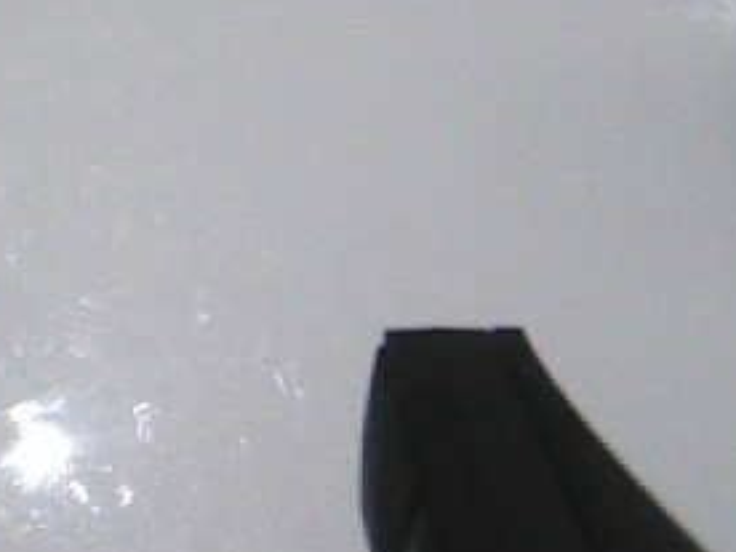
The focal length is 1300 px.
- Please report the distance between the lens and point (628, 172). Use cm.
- 46.7 centimetres
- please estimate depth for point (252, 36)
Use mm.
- 496 millimetres
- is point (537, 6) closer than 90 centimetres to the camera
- yes
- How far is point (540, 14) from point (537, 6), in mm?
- 4 millimetres
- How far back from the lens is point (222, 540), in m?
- 0.368 metres
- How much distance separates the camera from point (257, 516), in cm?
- 37.4 centimetres
